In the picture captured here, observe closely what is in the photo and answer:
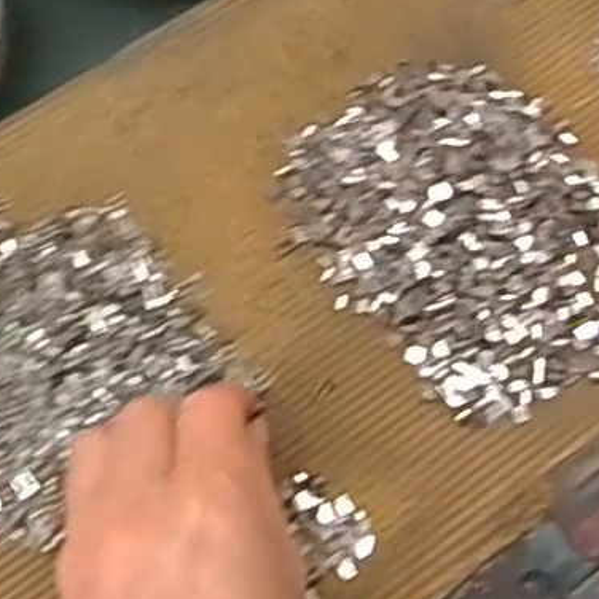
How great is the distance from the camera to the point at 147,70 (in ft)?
1.394

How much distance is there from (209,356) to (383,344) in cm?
6.8

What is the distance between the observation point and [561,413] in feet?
1.166

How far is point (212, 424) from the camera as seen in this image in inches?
12.63

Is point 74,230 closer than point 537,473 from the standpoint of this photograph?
No

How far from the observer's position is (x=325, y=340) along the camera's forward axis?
0.380 m

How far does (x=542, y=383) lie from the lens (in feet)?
1.177

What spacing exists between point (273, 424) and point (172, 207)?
3.99 inches

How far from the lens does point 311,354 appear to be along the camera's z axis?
380mm

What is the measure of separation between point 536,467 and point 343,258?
11.0 cm

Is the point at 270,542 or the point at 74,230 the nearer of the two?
the point at 270,542

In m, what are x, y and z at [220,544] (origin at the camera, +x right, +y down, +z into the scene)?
(-0.022, 0.070, 0.293)

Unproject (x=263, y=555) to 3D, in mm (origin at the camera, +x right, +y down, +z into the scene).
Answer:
(-9, 77, 303)

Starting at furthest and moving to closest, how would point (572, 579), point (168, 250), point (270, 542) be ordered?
point (168, 250) > point (572, 579) > point (270, 542)

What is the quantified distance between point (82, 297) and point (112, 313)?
0.014 m

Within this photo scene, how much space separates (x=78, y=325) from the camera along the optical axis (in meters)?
0.386

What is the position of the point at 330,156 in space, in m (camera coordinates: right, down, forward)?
(0.013, -0.059, 0.392)

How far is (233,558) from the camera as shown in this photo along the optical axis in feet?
0.961

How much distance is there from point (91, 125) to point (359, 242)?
5.18 inches

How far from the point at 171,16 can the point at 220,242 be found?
0.383 ft

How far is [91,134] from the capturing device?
422 millimetres

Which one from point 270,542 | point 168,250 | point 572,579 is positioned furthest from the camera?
point 168,250

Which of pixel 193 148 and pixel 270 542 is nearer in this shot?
pixel 270 542
